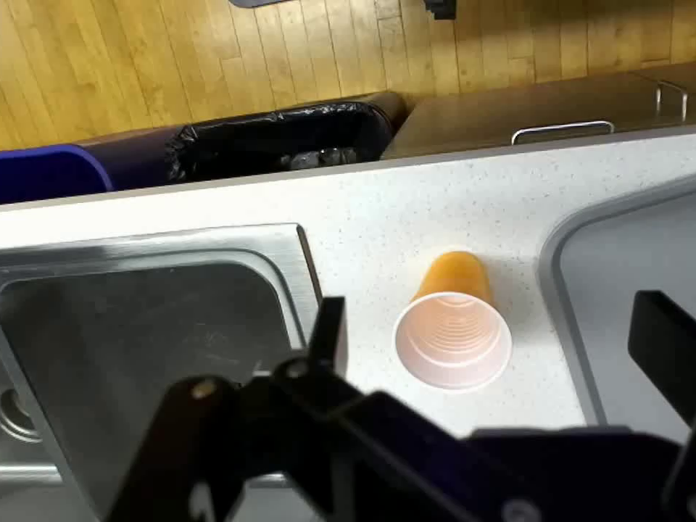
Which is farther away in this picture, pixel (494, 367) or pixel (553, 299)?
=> pixel (553, 299)
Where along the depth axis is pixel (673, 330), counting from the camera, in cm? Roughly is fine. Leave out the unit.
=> 13
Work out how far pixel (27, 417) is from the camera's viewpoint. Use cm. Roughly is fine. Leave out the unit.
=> 82
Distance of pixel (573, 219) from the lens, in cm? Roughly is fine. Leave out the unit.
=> 44
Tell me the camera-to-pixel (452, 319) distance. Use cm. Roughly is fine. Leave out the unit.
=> 50
